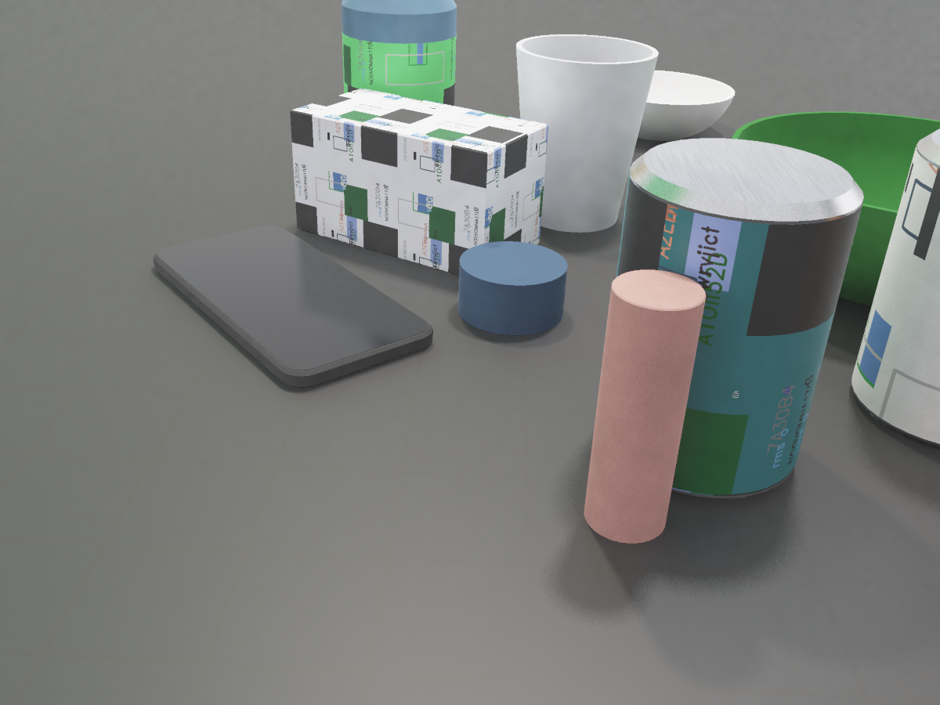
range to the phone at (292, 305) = 42.7 cm
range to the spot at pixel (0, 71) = 82.7 cm
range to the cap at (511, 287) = 41.3 cm
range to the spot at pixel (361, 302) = 43.1 cm
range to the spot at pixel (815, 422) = 37.0 cm
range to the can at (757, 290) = 28.0 cm
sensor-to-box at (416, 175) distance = 46.8 cm
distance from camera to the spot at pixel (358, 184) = 49.1 cm
